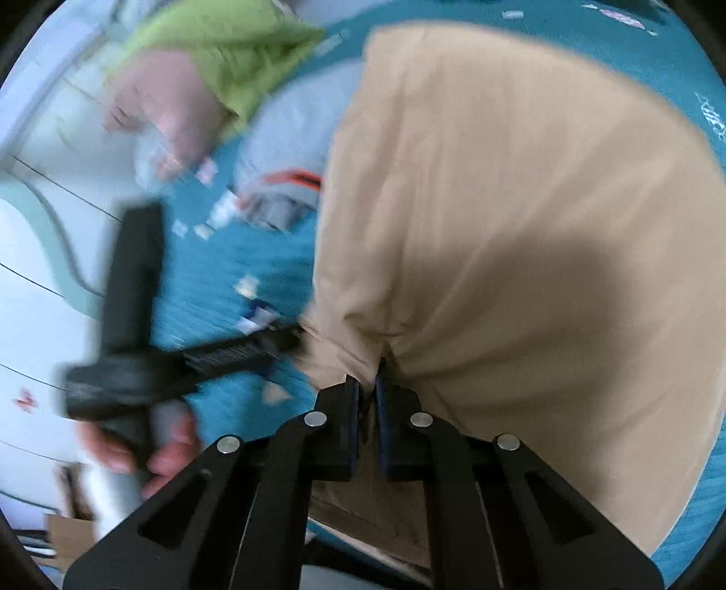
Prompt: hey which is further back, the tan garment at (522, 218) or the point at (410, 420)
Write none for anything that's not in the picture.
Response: The tan garment at (522, 218).

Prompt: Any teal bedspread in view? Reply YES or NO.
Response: YES.

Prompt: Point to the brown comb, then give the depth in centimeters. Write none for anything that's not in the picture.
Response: none

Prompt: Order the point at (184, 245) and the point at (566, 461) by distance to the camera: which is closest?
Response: The point at (566, 461).

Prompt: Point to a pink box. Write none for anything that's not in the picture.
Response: none

